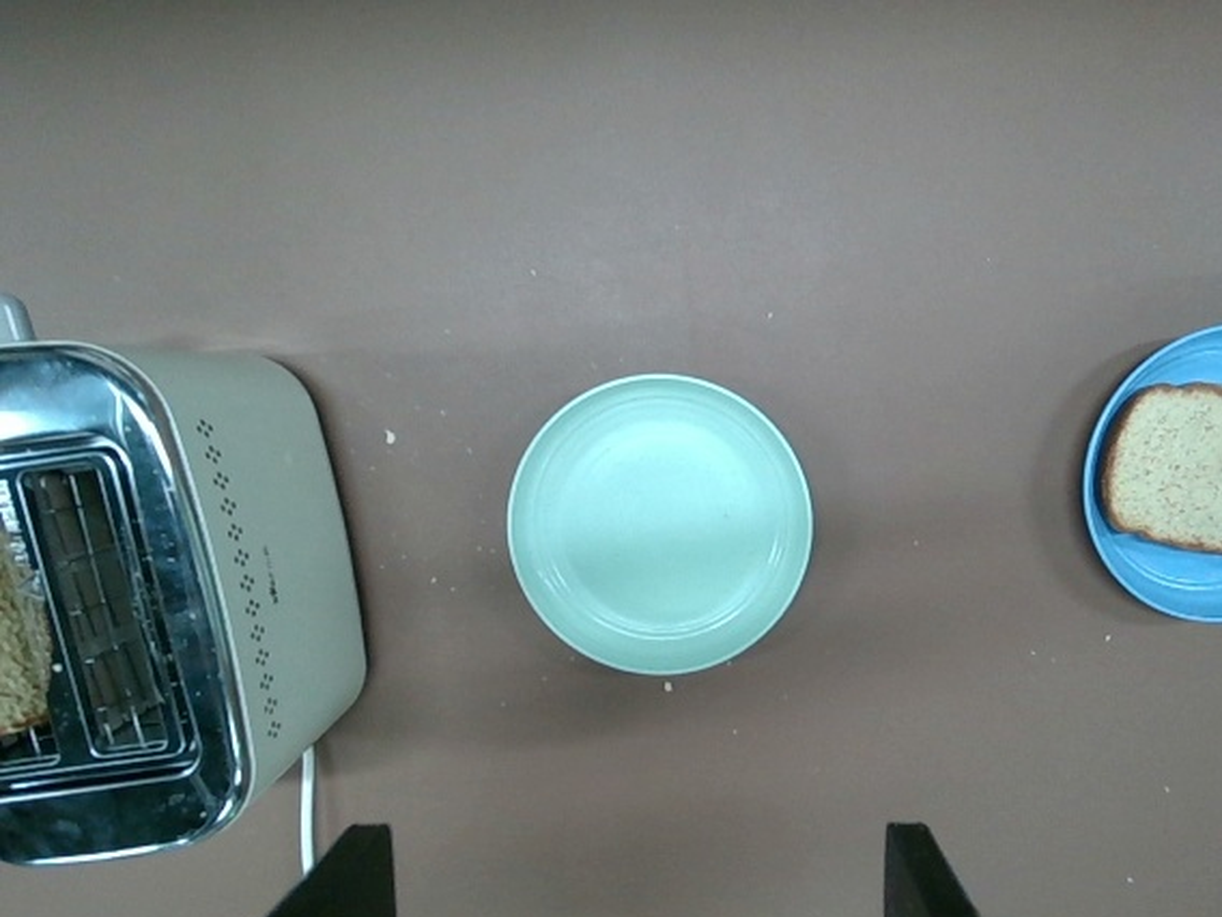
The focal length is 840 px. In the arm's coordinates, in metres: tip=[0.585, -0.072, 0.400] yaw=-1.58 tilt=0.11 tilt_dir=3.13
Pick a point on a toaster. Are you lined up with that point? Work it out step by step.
Toaster: at (168, 500)
Where the gripper would land: (679, 501)
Offset right in the image ≈ -0.229 m
Offset up in the image ≈ 0.035 m
Image right, in the arm's axes = (cos(yaw), sin(yaw)) = (cos(-1.58), sin(-1.58)) = (-0.009, -1.000)
Image up, in the arm's axes = (-sin(yaw), cos(yaw)) = (1.000, -0.009)
Move = offset right × image right + offset up × image up = -0.229 × (-0.009, -1.000) + 0.035 × (1.000, -0.009) = (0.037, 0.229) m
New position = tip + move = (0.585, -0.072) + (0.037, 0.229) = (0.622, 0.157) m
Length of the move = √(0.037² + 0.229²) = 0.232 m
Lined up (within 0.02 m)? 0.232 ≥ 0.02, so no
